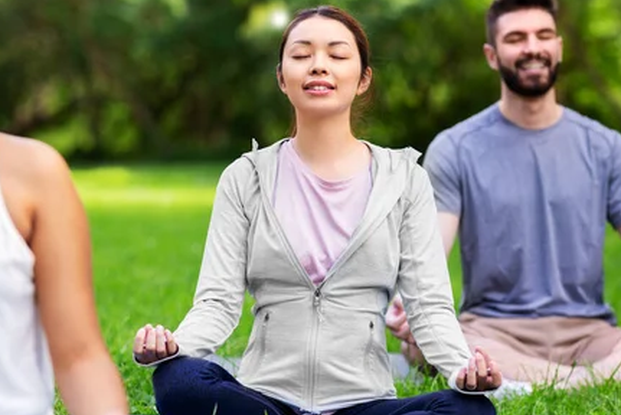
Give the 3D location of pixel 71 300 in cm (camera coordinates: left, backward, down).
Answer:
(42, -222, 16)

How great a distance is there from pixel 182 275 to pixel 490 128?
3.34 meters

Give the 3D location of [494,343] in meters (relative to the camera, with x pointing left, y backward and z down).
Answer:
(-0.70, -4.80, 0.52)

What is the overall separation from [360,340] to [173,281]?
428cm

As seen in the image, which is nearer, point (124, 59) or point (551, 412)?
point (551, 412)

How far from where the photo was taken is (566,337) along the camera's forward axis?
492cm

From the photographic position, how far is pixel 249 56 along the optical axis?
78.0 ft

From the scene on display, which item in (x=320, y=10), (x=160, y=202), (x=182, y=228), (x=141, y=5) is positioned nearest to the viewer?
(x=320, y=10)

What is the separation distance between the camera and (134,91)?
2493cm

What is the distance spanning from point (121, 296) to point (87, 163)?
17.3 meters

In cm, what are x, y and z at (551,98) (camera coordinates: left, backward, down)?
(-97, -509, -44)

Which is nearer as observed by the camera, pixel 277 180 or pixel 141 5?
pixel 277 180

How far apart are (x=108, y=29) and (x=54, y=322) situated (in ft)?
67.2

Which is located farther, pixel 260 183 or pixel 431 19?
pixel 431 19

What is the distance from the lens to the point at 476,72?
23334mm

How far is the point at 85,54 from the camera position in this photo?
23864 mm

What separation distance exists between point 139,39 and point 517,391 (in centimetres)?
1890

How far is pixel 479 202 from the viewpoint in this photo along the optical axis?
5.02 m

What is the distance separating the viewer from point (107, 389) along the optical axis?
86.8 inches

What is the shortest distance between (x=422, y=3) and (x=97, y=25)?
5.68 meters

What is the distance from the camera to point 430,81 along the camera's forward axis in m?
23.3

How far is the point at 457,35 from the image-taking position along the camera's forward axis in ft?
76.0

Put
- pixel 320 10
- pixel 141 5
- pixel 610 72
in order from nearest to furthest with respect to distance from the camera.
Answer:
pixel 320 10 < pixel 141 5 < pixel 610 72
